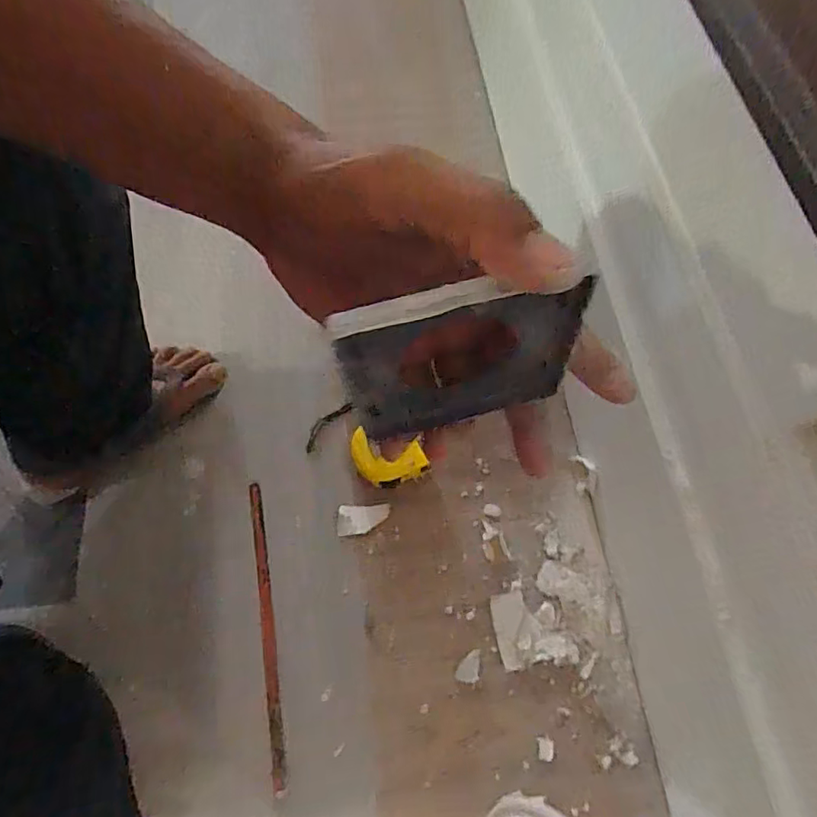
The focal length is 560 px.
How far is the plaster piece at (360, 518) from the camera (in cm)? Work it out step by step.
Edges: (337, 518), (388, 516)
Physical span ≈ 5.9 cm
Span in pixels = sqrt((388 - 337)^2 + (518 - 516)^2) = 51 px
Depth = focal length * physical span / span in pixels = 560 * 5.9 / 51 = 64.8 cm
